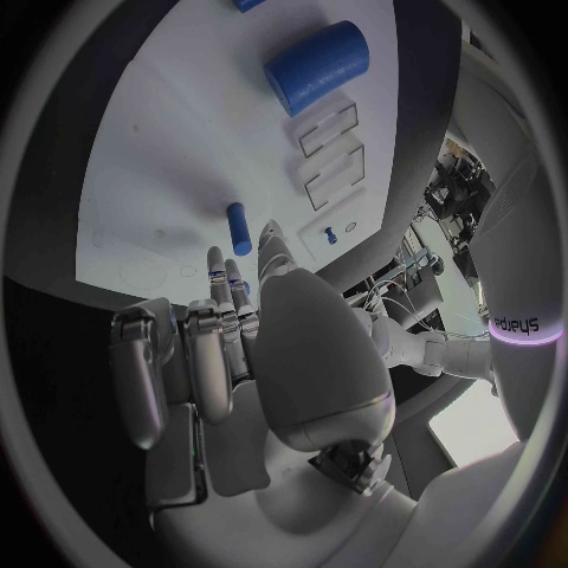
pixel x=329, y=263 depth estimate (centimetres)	35.5
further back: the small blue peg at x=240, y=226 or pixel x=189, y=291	pixel x=189, y=291
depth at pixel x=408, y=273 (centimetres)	130.5
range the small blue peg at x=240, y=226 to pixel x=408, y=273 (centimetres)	179.3
